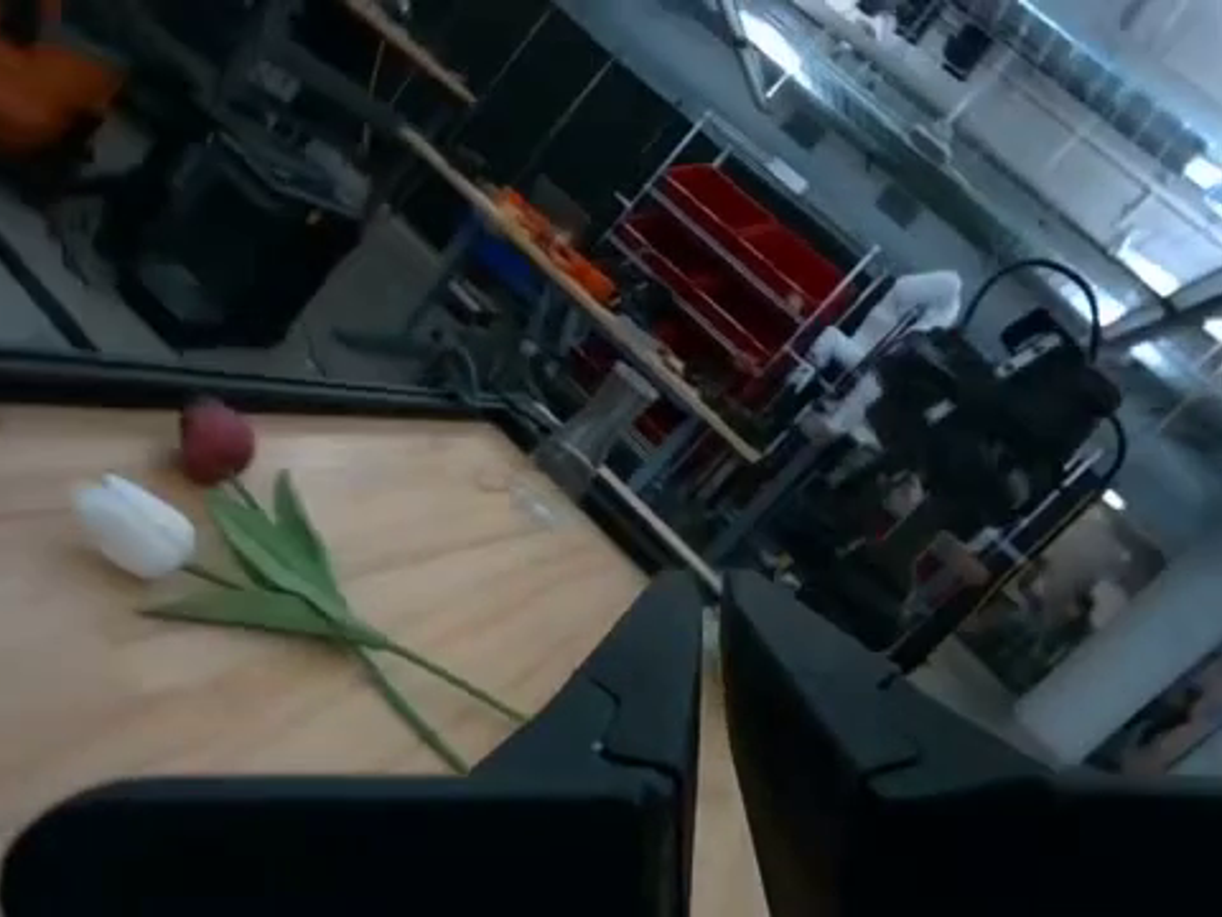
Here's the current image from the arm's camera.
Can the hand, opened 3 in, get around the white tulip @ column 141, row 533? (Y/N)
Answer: Y
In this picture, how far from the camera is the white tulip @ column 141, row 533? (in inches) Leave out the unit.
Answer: 12.5
